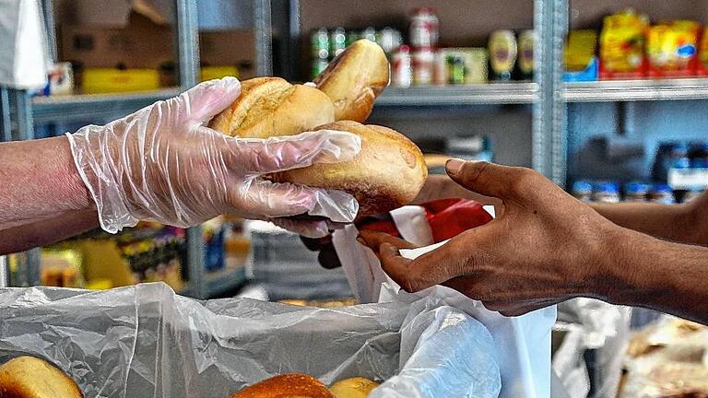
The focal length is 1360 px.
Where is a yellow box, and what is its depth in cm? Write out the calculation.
Position in the image: (119, 80)
Edges: (83, 81), (159, 79)
Size in the image = √((159 - 83)² + (81 - 79)²) = 76 px
Physical size ≈ 19.0 cm
Distance = focal length · physical size / size in the image = 1360 · 19.0 / 76 = 340.0 cm
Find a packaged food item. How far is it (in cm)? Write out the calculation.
Position in the image: (623, 45)
Edges: (619, 77), (627, 10)
Size in the image = √((627 - 619)² + (77 - 10)²) = 67 px
Physical size ≈ 18.9 cm
Distance = focal length · physical size / size in the image = 1360 · 18.9 / 67 = 383.6 cm
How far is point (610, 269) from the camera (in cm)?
171.9
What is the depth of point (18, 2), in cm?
264.8
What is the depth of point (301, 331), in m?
1.77
